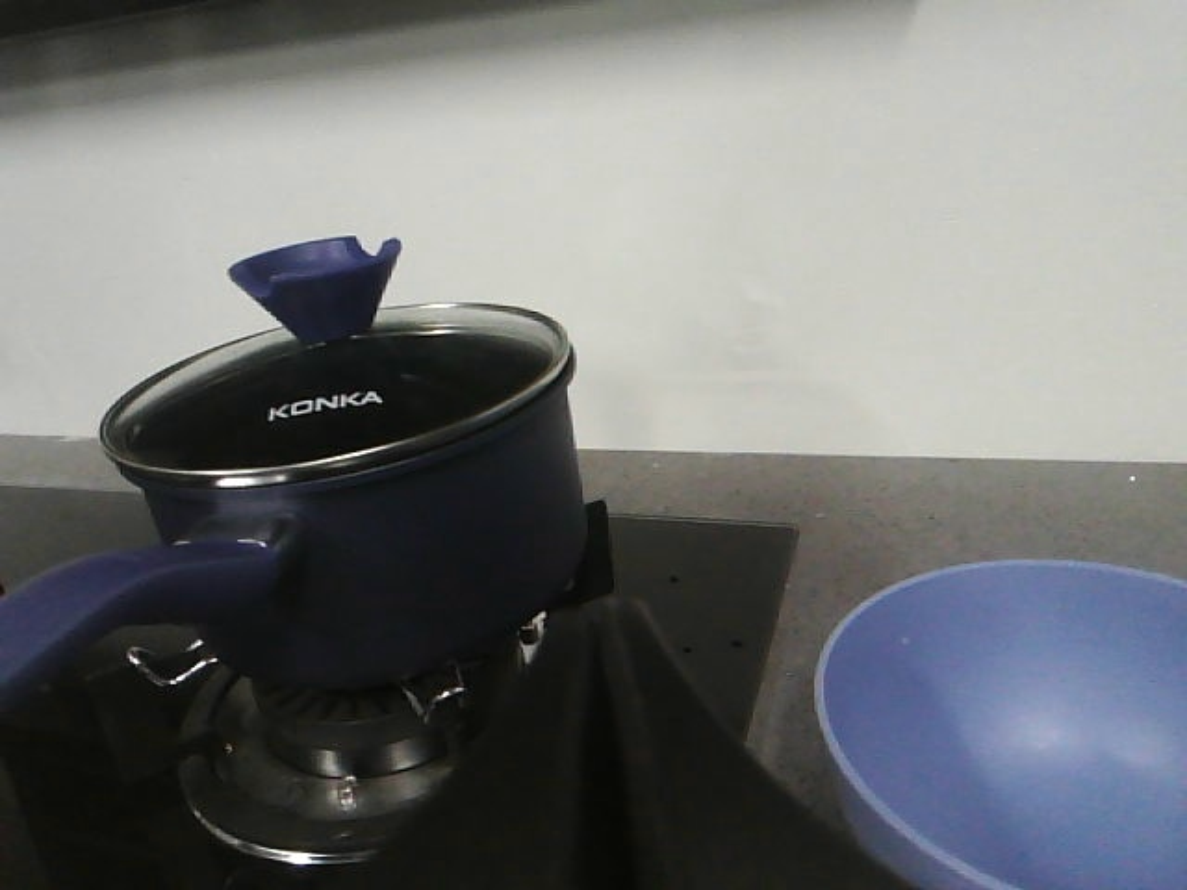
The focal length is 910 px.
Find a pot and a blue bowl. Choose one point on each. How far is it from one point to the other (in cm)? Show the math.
Pot: pixel (360, 481), depth ~ 26.4 cm
Blue bowl: pixel (1004, 699), depth ~ 32.9 cm
Gap across the image ~ 23.0 cm
Depth gap = 32.9 - 26.4 = 6.5 cm
Distance = sqrt(gap across the image**2 + depth gap**2) = sqrt(23.0**2 + 6.5**2) = 23.9 cm
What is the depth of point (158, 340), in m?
0.684
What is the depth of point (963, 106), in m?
0.500
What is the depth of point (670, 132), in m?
0.541
